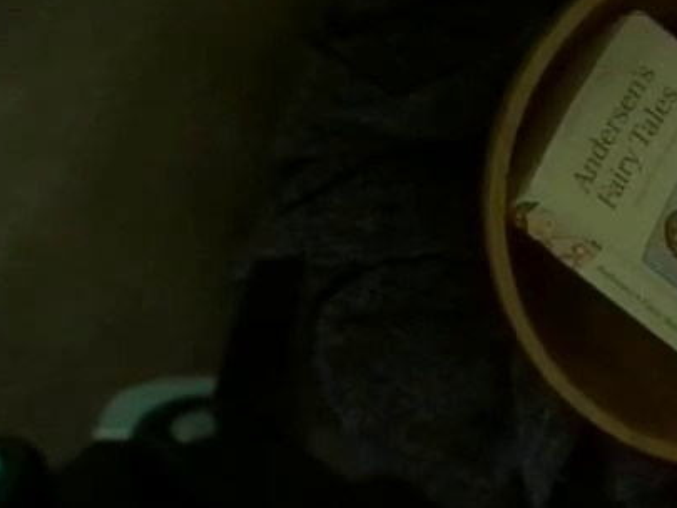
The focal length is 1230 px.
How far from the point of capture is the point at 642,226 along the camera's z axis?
62.9 centimetres

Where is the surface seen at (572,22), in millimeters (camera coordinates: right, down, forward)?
(112, -111, 573)

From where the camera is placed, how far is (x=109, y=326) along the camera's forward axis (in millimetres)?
728

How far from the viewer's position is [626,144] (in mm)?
624

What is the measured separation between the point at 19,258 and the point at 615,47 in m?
0.357

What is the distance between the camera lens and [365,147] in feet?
2.133

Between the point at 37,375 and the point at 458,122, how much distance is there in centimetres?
28.8

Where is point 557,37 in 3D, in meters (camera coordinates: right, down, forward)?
(0.105, -0.104, 0.574)

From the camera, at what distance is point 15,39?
70.8cm

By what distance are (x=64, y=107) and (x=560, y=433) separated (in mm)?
335

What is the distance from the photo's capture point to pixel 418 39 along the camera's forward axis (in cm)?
64.3

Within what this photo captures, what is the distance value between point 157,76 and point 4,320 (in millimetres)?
165

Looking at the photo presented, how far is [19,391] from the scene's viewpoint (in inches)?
28.64

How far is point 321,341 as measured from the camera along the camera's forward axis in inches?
26.14

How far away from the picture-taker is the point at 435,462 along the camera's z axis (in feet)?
2.270

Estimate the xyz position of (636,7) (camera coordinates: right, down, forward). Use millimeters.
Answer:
(155, -129, 622)

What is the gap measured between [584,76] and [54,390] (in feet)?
1.157
